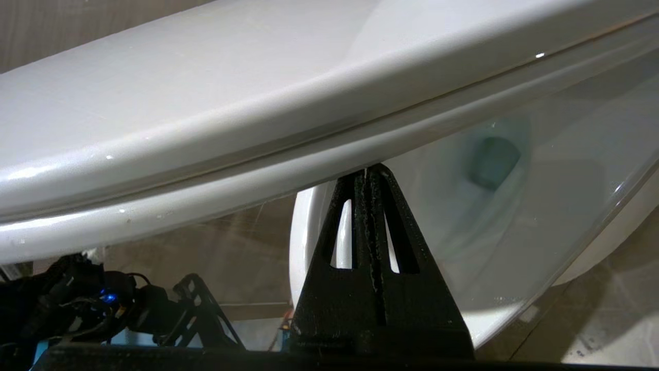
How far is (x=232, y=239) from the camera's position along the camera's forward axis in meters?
0.916

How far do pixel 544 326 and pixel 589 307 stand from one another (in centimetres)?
8.3

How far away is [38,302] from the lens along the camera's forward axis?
46.0cm

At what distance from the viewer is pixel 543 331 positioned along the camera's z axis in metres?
0.600

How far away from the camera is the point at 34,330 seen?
0.449m

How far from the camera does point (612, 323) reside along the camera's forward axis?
0.531 metres

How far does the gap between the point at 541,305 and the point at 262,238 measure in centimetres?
68.2

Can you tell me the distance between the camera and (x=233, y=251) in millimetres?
923

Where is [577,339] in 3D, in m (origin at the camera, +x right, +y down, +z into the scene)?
(0.424, 0.265, 0.560)

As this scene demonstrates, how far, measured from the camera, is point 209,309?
22.92 inches

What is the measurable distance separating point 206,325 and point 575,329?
635mm

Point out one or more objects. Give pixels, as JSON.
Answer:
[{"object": "seat", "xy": [206, 155]}, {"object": "bowl", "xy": [452, 232]}]

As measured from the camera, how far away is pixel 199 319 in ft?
1.862

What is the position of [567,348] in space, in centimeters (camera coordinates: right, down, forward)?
(41.2, 28.6, 57.0)
